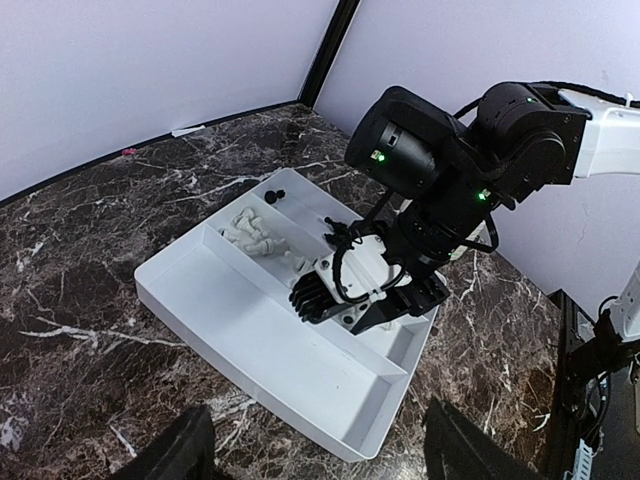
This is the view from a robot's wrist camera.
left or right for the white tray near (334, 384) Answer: From what I can see, right.
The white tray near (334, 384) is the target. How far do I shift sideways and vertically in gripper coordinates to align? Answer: You'd move 0.7 inches right and 6.6 inches down.
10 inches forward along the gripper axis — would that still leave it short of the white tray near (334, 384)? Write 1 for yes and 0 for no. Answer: 0
